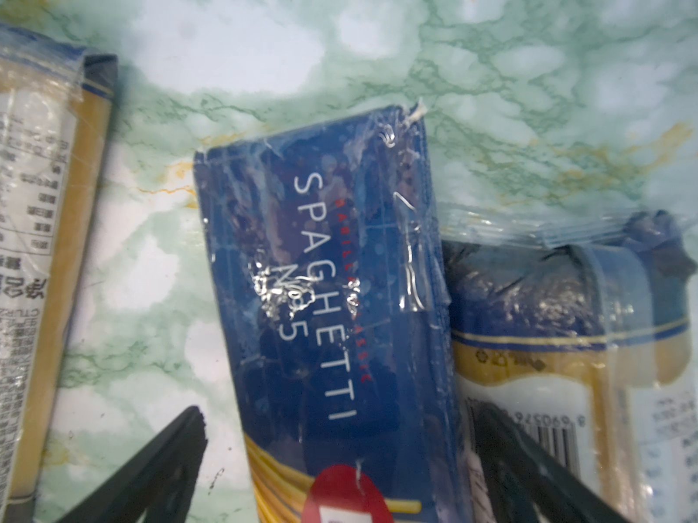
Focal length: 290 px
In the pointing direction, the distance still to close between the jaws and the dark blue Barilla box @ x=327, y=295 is 1.1 centimetres.
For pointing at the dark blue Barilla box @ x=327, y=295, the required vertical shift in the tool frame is up.
